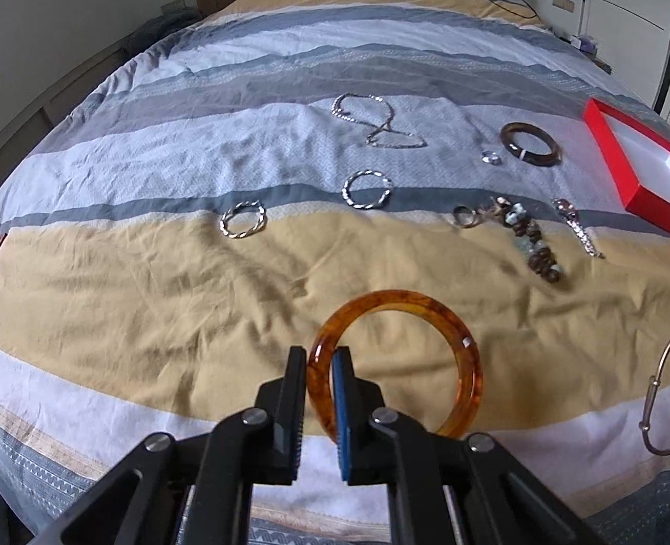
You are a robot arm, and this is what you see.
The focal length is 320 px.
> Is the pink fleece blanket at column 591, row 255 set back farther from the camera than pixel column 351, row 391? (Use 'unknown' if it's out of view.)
unknown
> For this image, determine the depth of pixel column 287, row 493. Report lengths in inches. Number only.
5.2
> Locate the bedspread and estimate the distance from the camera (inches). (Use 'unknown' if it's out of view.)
column 119, row 286, 8.5 inches
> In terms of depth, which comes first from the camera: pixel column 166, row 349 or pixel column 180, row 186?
pixel column 166, row 349
